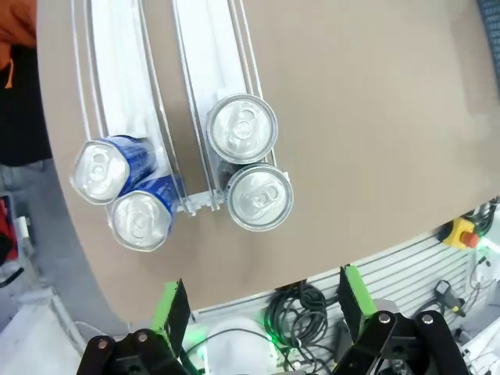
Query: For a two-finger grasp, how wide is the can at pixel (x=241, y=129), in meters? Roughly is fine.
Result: 0.05 meters
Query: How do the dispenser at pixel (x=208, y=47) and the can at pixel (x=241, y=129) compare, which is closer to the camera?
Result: the can
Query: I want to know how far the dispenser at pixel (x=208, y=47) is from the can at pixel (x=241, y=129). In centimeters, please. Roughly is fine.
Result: 18 centimeters
